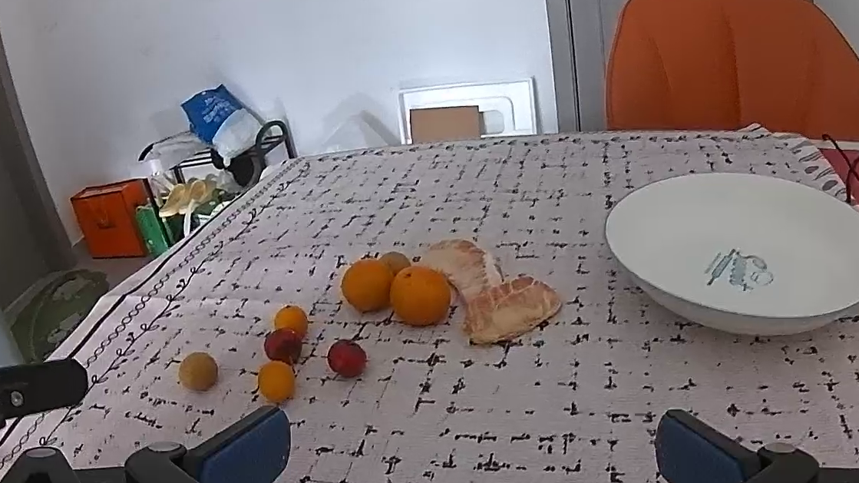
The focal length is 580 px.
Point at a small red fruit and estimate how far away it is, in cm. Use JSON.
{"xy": [345, 358], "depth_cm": 34.3}
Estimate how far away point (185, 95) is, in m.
2.064
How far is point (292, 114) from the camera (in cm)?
203.7
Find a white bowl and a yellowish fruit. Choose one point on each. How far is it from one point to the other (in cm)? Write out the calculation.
White bowl: at (750, 255), depth ~ 39.6 cm
Yellowish fruit: at (366, 282), depth ~ 40.0 cm
Gap across the image ~ 28.4 cm
Depth gap = 40.0 - 39.6 = 0.4 cm
Straight-line distance = sqrt(gap across the image**2 + depth gap**2) = sqrt(28.4**2 + 0.4**2) = 28.4 cm
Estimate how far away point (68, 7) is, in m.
1.898
